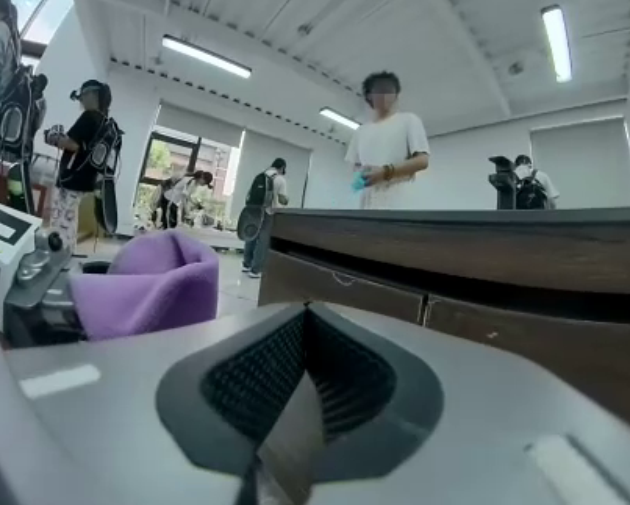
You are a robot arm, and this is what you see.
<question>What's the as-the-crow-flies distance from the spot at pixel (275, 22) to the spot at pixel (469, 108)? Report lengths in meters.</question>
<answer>Around 3.294 meters, point to point.</answer>
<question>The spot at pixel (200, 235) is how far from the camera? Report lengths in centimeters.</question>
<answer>The camera is 404.9 centimeters from the spot at pixel (200, 235).</answer>
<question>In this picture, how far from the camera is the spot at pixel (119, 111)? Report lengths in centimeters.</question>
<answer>286.9 centimeters or so.</answer>
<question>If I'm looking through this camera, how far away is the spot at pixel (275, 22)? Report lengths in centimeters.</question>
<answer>Maybe 182.7 centimeters.</answer>
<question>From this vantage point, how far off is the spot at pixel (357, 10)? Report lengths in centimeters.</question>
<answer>156.9 centimeters, roughly.</answer>
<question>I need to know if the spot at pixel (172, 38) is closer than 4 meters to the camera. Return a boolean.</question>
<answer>true</answer>
